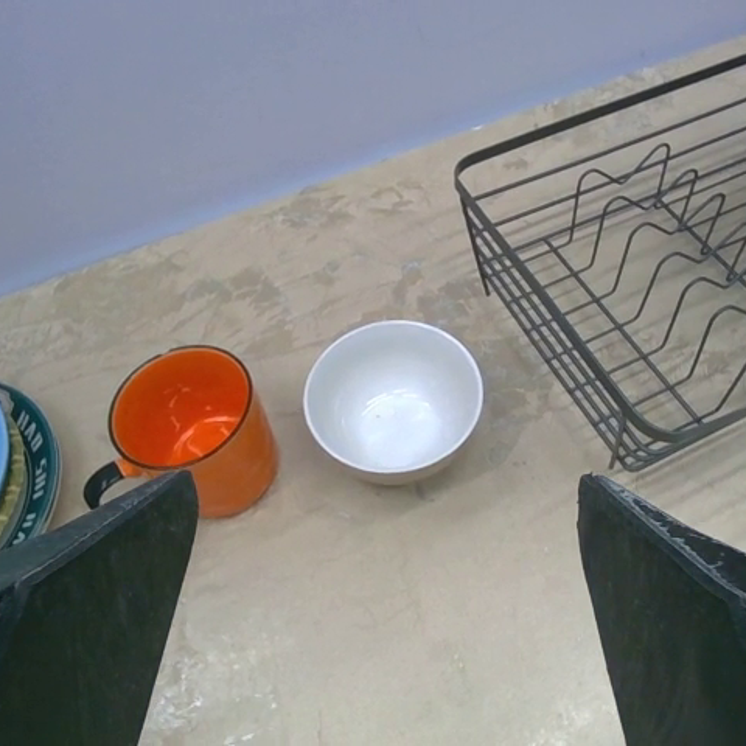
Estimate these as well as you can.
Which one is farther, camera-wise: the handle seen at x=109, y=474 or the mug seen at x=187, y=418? the mug
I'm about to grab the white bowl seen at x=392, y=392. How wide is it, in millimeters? approximately 112 mm
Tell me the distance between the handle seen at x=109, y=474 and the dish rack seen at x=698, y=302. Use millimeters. approximately 443 mm
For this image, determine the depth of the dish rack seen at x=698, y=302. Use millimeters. approximately 531 mm
